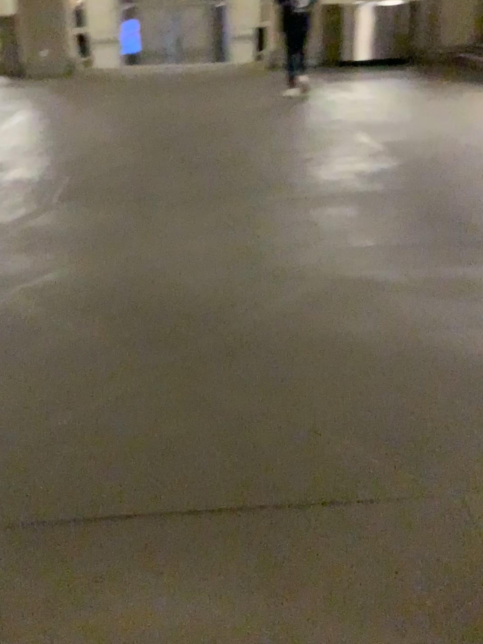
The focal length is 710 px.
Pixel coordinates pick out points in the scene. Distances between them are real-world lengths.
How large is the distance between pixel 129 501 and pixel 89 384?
2.20 feet

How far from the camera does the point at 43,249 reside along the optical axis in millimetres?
3883

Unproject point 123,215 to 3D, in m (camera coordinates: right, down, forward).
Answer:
(-0.74, -0.66, 4.40)

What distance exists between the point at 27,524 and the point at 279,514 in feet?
2.20

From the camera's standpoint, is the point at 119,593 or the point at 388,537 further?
the point at 388,537

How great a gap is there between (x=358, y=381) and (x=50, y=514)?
1154 mm

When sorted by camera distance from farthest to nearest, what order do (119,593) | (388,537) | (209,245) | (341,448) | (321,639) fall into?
(209,245) → (341,448) → (388,537) → (119,593) → (321,639)

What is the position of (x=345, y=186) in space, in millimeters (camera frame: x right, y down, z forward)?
(723, -947, 4933)

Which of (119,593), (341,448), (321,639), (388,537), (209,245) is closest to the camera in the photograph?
(321,639)

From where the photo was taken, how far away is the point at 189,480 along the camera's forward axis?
2.07m

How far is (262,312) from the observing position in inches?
121

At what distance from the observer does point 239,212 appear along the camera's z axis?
4.42 m

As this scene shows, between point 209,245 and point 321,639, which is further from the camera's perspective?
point 209,245

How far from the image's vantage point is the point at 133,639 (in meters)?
1.58

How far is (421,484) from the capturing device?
205 cm

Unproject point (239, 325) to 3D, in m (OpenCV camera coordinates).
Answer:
(-0.01, 0.01, 2.97)

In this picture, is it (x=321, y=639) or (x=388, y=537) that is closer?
(x=321, y=639)

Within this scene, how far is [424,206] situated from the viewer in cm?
448

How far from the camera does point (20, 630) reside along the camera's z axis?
1607mm

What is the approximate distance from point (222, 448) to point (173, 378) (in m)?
0.46

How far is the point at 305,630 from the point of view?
63.1 inches

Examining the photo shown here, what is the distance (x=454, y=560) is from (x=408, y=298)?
1.57 meters

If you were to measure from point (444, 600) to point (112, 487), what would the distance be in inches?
36.1
